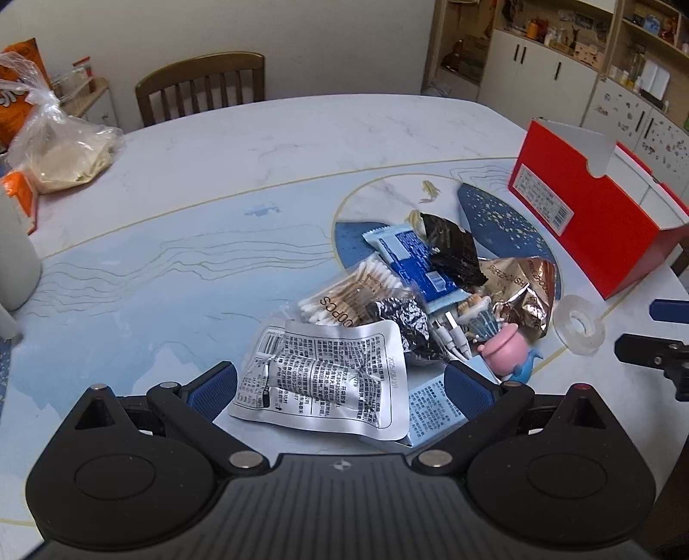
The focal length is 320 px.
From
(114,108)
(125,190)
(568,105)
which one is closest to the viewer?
(125,190)

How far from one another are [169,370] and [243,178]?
238 mm

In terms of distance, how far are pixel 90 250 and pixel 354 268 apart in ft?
0.911

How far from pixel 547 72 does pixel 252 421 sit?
2.191 metres

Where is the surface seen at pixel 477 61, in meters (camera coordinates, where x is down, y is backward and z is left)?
(-1.665, -1.724, -0.978)

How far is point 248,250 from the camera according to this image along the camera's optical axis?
27.5 centimetres

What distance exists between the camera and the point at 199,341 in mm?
216

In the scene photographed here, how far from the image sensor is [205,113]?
48.2 centimetres

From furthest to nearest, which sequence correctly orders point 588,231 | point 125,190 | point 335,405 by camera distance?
point 125,190, point 588,231, point 335,405

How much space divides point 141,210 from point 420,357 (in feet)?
1.065

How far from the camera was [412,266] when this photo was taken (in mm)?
259

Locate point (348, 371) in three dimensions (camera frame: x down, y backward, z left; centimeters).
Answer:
(4.5, -17.6, -0.3)

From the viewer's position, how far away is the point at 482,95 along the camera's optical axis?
181.2cm

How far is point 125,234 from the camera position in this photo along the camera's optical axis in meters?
0.279

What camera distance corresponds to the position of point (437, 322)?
22.6 cm

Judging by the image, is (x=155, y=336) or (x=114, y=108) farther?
(x=114, y=108)

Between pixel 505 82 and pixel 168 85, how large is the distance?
199.2 centimetres

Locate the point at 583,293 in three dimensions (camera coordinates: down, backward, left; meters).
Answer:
(0.001, -0.266, -0.252)

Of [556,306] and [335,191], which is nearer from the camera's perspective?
[556,306]

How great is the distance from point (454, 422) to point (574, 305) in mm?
192

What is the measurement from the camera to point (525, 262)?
0.801ft

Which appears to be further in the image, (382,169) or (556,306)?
(382,169)

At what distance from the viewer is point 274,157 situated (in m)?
0.378
